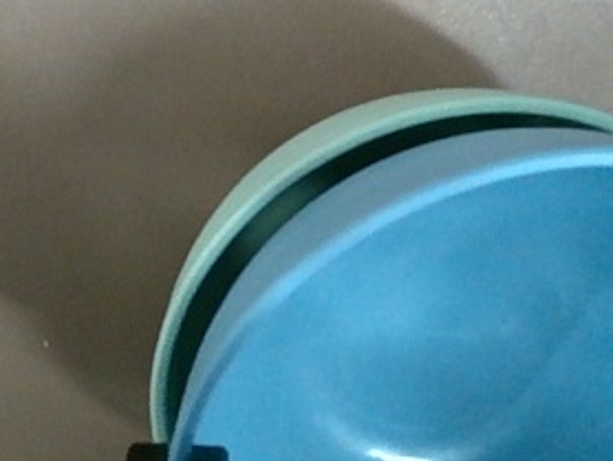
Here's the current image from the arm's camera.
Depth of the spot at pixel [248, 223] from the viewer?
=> 180 mm
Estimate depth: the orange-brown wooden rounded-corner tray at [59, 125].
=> no orange-brown wooden rounded-corner tray in view
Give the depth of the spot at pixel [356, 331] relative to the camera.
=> 195 mm
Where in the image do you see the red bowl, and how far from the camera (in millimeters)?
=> not in this picture
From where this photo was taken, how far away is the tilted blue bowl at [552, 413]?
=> 201 mm
